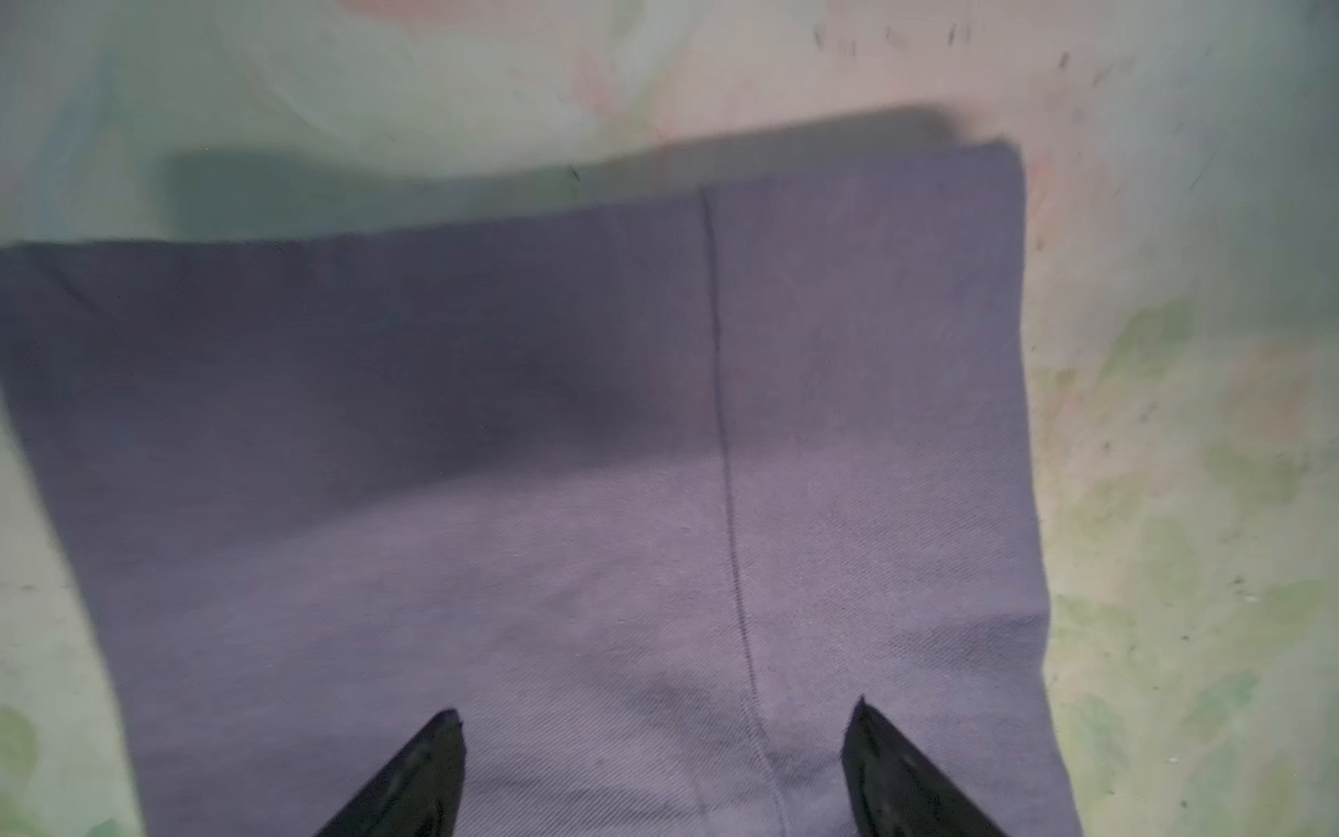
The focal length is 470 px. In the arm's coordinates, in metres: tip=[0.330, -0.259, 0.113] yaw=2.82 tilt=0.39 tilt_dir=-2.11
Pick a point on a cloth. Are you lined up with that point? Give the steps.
Cloth: pixel (690, 577)
Going straight down, the gripper lands at: (641, 580)
Gap right in the image ≈ 0.016 m
Gap up in the image ≈ 0.001 m
Image right, in the arm's axes = (cos(yaw), sin(yaw)) = (cos(2.82), sin(2.82)) = (-0.949, 0.316)
Image up, in the arm's axes = (-sin(yaw), cos(yaw)) = (-0.316, -0.949)
Move = gap right × image right + gap up × image up = 0.016 × (-0.949, 0.316) + 0.001 × (-0.316, -0.949) = (-0.015, 0.004) m
New position = tip + move = (0.330, -0.259) + (-0.015, 0.004) = (0.315, -0.255) m
Length of the move = √((-0.015)² + 0.004²) = 0.016 m
Lined up (within 0.02 m)? 0.016 < 0.02, so yes
